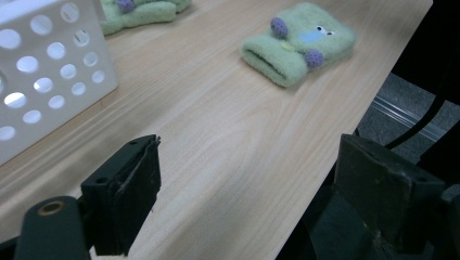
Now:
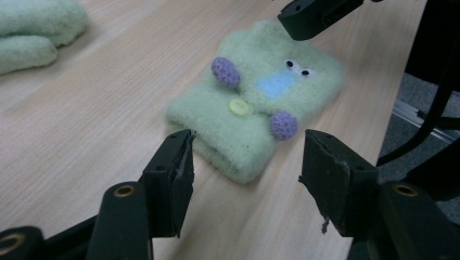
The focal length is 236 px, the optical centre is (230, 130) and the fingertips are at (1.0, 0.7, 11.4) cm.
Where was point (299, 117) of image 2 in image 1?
[324, 54]
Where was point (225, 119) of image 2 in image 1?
[278, 49]
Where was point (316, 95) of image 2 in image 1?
[335, 44]
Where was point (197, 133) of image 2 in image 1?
[262, 53]
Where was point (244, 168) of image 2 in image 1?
[289, 74]
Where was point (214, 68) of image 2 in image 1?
[272, 23]
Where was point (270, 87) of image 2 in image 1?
[306, 38]
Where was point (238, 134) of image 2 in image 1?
[286, 57]
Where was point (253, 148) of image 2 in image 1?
[294, 65]
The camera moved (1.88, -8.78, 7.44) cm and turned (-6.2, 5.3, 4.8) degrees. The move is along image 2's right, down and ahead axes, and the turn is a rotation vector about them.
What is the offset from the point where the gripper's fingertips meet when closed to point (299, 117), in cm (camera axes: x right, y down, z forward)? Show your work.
Same point in image 1: (324, 54)
Lens distortion: small
Corrected for the turn = (324, 54) rotated by (6.2, -5.3, -4.8) degrees = (295, 21)
Disparity in y = 21 − 117 = -96 px
Pixels from centre = 21 − 130 = -109 px
Depth = (focal length × move down − pixels from centre × move ahead) / disparity = (236 × (-8.78) − (-109) × 7.44) / (-96) = (-2072.08 − (-810.96)) / (-96) = -1261.12 / (-96) = 13.1 cm
Right of the camera = (x − centre x) × depth / focal length = (299 − 230) × 13.1 / 236 = 3.8 cm
Down from the camera = (y − centre y) × depth / focal length = (117 − 130) × 13.1 / 236 = -0.7 cm
From the fingertips = (right, down, depth) − fingertips = (3.8, -0.7, 13.1) − (1.0, 0.7, 11.4) = (2.8, -1.4, 1.7) cm
Would the fingertips close on that exact spot? no
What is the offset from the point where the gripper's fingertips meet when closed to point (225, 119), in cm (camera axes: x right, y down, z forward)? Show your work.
Same point in image 1: (278, 49)
Lens distortion: small
Corrected for the turn = (278, 49) rotated by (6.2, -5.3, -4.8) degrees = (249, 18)
Disparity in y = 18 − 119 = -101 px
Pixels from centre = 18 − 130 = -112 px
Depth = (focal length × move down − pixels from centre × move ahead) / disparity = (236 × (-8.78) − (-112) × 7.44) / (-101) = (-2072.08 − (-833.28)) / (-101) = -1238.8 / (-101) = 12.3 cm
Right of the camera = (x − centre x) × depth / focal length = (225 − 230) × 12.3 / 236 = -0.3 cm
Down from the camera = (y − centre y) × depth / focal length = (119 − 130) × 12.3 / 236 = -0.6 cm
From the fingertips = (right, down, depth) − fingertips = (-0.3, -0.6, 12.3) − (1.0, 0.7, 11.4) = (-1.3, -1.3, 0.9) cm
Would the fingertips close on that exact spot? maybe
